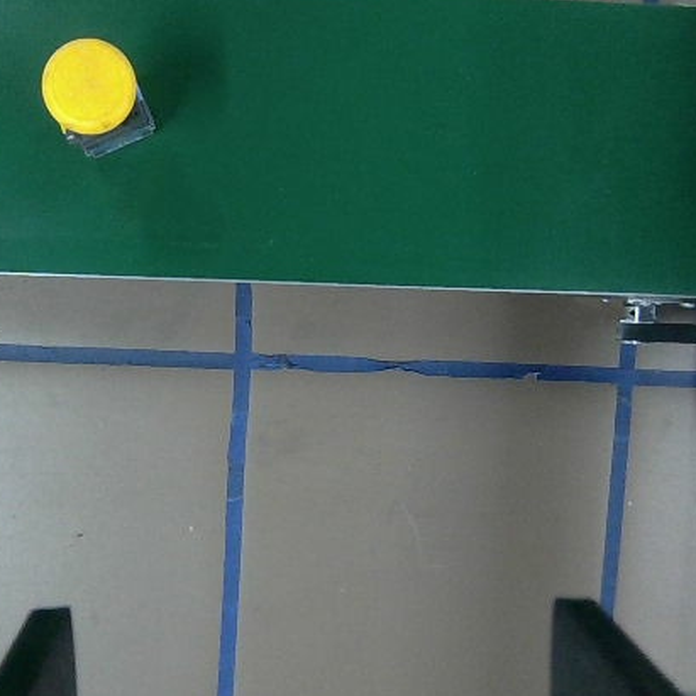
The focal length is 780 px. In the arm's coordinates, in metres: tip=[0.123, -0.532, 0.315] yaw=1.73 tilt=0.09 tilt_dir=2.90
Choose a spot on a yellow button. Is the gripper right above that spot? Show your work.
Yellow button: pixel (88, 78)
Where the gripper would land: (252, 430)
Gap right in the picture ≈ -0.073 m
Gap up in the picture ≈ 0.170 m
Picture right, in the arm's axes = (cos(yaw), sin(yaw)) = (cos(1.73), sin(1.73)) = (-0.159, 0.987)
Picture up, in the arm's axes = (-sin(yaw), cos(yaw)) = (-0.987, -0.159)
Move = gap right * picture right + gap up * picture up = -0.073 * (-0.159, 0.987) + 0.170 * (-0.987, -0.159) = (-0.156, -0.099) m
New position = tip + move = (0.123, -0.532) + (-0.156, -0.099) = (-0.033, -0.631) m
Length of the move = sqrt((-0.156)^2 + (-0.099)^2) = 0.185 m
Lined up (within 0.02 m)? 0.185 >= 0.02, so no
